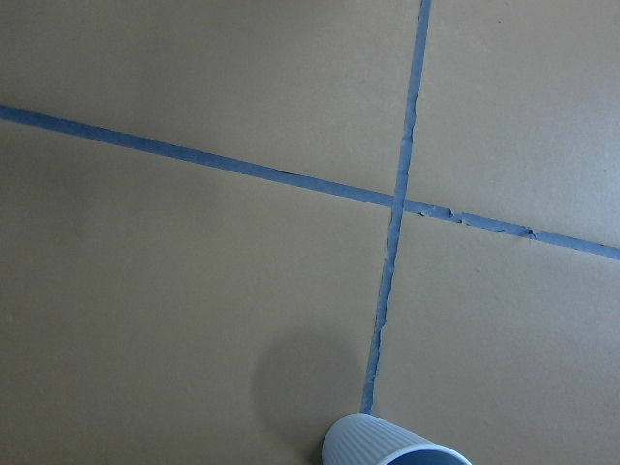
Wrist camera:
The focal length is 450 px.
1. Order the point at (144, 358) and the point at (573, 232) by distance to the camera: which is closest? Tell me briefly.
The point at (144, 358) is nearer the lens.
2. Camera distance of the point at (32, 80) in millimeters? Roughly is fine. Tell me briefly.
I'd say 318 mm.
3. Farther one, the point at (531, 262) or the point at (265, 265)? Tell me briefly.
I'd go with the point at (531, 262).
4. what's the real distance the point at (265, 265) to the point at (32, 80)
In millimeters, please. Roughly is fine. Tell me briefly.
Around 212 mm.
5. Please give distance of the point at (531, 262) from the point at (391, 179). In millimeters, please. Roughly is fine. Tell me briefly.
That's roughly 147 mm.
